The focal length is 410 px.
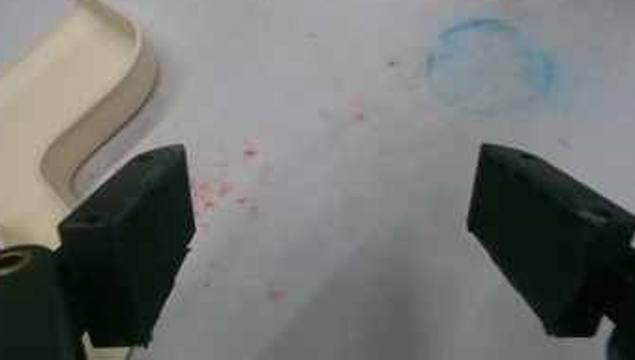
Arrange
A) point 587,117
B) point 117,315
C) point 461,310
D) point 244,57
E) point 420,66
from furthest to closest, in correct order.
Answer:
point 244,57 → point 420,66 → point 587,117 → point 461,310 → point 117,315

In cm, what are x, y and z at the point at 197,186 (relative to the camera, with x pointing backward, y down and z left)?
(-15.8, 0.3, 4.7)

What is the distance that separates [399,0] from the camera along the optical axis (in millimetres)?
187

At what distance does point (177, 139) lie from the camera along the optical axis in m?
0.17

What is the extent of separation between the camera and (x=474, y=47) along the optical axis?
0.17 metres

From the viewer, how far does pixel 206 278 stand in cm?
13.9

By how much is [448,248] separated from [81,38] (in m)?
0.21

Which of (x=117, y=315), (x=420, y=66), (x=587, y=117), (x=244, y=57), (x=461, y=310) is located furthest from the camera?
(x=244, y=57)

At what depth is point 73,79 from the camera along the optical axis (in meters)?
0.20

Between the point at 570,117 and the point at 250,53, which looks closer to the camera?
the point at 570,117

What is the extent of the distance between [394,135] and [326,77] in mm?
42

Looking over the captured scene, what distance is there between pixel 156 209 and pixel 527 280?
0.264 feet

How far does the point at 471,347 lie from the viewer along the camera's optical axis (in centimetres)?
11.3

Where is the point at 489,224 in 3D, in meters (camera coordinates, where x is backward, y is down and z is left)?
(-0.098, 0.011, -0.041)

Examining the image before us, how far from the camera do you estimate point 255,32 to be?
0.20 m

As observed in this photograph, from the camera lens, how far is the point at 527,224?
0.277 ft

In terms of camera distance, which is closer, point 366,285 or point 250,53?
point 366,285

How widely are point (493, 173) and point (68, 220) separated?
0.09m

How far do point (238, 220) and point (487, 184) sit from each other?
86 mm

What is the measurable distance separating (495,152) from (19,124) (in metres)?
0.21

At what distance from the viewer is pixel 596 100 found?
0.471ft

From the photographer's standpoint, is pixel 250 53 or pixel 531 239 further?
pixel 250 53

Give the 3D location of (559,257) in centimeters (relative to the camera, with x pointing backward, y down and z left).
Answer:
(-7.6, 1.5, -4.5)
